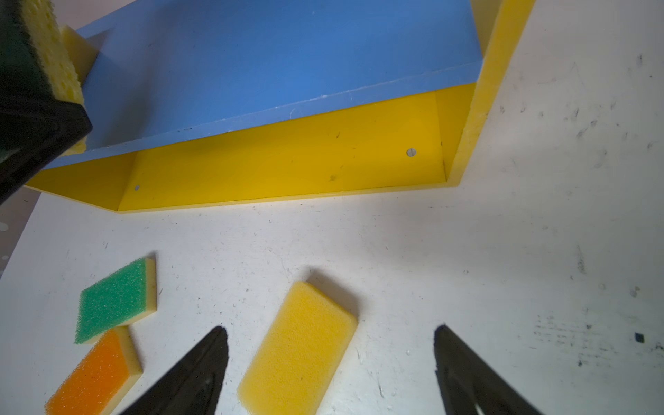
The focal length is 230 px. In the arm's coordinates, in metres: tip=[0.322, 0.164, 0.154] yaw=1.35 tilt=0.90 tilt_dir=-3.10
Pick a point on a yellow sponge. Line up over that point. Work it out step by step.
Yellow sponge: pixel (291, 370)
Going straight down, the gripper lands at: (377, 319)
Offset right in the image ≈ -0.077 m
Offset up in the image ≈ -0.039 m
Image right, in the arm's axes = (cos(yaw), sin(yaw)) = (cos(1.35), sin(1.35)) = (0.219, 0.976)
Image up, in the arm's axes = (-sin(yaw), cos(yaw)) = (-0.976, 0.219)
Move = offset right × image right + offset up × image up = -0.077 × (0.219, 0.976) + (-0.039) × (-0.976, 0.219) = (0.021, -0.084) m
New position = tip + move = (0.322, 0.164) + (0.021, -0.084) = (0.343, 0.080) m
Distance to move = √(0.021² + (-0.084)²) = 0.087 m
Already lined up (within 0.02 m)? 0.087 ≥ 0.02, so no
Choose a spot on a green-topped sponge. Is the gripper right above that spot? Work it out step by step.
Green-topped sponge: pixel (121, 298)
Going straight down, the gripper lands at: (377, 319)
Offset right in the image ≈ -0.328 m
Offset up in the image ≈ 0.021 m
Image right, in the arm's axes = (cos(yaw), sin(yaw)) = (cos(1.35), sin(1.35)) = (0.219, 0.976)
Image up, in the arm's axes = (-sin(yaw), cos(yaw)) = (-0.976, 0.219)
Move = offset right × image right + offset up × image up = -0.328 × (0.219, 0.976) + 0.021 × (-0.976, 0.219) = (-0.092, -0.316) m
New position = tip + move = (0.322, 0.164) + (-0.092, -0.316) = (0.230, -0.152) m
Distance to move = √((-0.092)² + (-0.316)²) = 0.329 m
Lined up (within 0.02 m)? 0.329 ≥ 0.02, so no
